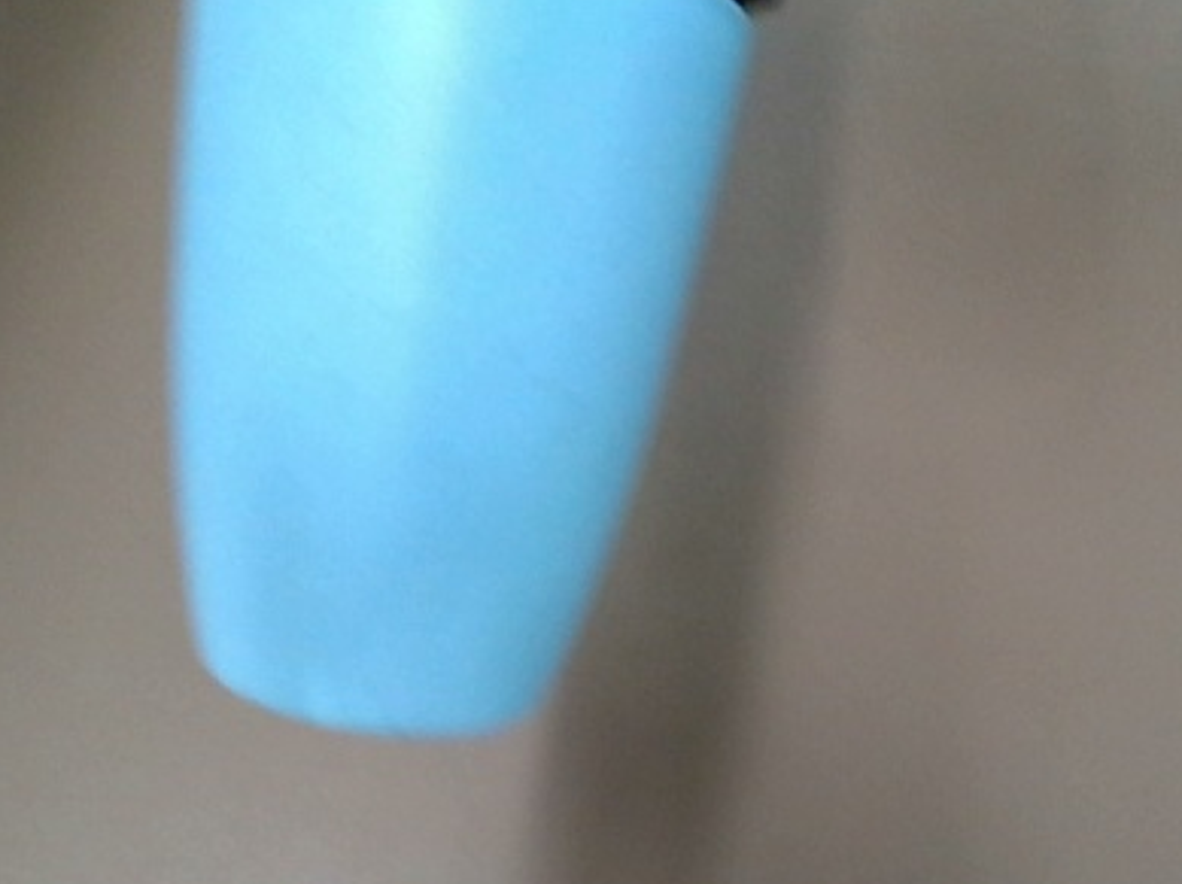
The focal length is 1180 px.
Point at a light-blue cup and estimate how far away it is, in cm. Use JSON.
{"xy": [460, 98], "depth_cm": 16.0}
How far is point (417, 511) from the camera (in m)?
0.179
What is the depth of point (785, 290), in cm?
58.3
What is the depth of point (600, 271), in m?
0.175
